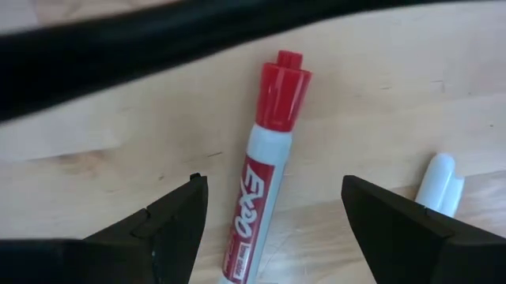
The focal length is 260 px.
Estimate how far from the lens the red-capped marker is. A rough figure will do. Tell me briefly.
Answer:
I'd estimate 10 cm.
